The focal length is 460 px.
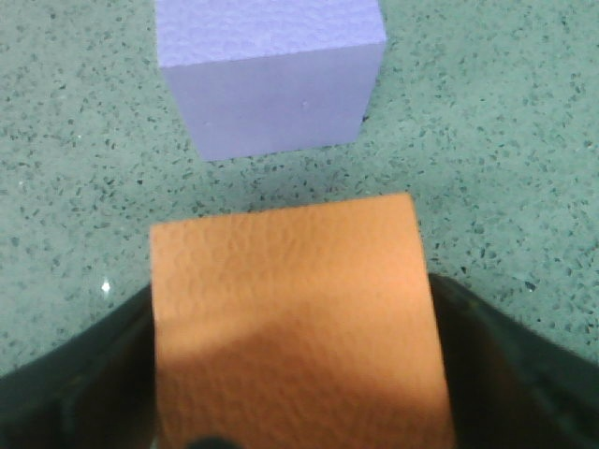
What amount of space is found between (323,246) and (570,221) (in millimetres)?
117

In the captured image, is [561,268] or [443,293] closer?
[443,293]

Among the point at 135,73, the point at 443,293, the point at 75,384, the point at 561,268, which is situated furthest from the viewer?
the point at 135,73

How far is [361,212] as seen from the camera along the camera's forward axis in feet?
0.323

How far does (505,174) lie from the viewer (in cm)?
17.3

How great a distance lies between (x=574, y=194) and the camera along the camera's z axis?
0.171 metres

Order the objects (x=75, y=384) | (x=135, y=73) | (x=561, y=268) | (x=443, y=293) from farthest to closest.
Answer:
1. (x=135, y=73)
2. (x=561, y=268)
3. (x=443, y=293)
4. (x=75, y=384)

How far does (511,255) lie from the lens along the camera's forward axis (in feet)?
0.535

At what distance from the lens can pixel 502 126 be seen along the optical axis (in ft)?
0.588

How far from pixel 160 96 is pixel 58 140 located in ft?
0.135

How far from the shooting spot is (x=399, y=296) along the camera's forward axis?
94 mm

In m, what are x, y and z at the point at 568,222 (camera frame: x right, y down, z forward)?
(0.097, 0.007, 0.167)

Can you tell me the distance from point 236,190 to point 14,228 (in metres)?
0.079

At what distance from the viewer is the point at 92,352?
7.8 centimetres

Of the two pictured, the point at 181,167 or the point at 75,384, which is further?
the point at 181,167

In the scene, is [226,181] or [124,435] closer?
[124,435]

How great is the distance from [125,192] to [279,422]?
0.111 m

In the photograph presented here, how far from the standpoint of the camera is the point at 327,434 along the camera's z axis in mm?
86

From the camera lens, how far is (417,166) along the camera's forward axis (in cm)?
17.3

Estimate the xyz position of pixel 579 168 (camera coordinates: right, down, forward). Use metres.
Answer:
(0.105, -0.013, 0.174)

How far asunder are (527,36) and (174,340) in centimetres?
18.5

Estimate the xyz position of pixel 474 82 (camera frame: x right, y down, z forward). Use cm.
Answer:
(7.0, -4.9, 18.5)

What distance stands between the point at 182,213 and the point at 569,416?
0.132 meters
